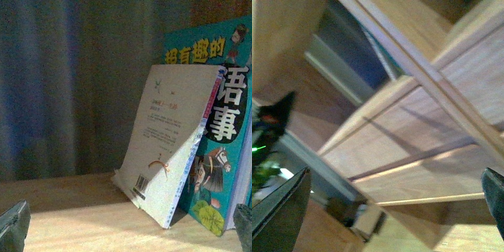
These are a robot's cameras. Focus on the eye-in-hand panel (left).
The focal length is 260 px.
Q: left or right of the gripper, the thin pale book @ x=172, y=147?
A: right
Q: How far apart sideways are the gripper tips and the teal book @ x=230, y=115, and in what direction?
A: right 4.9 in
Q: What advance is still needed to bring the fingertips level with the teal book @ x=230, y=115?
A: 7.3 in
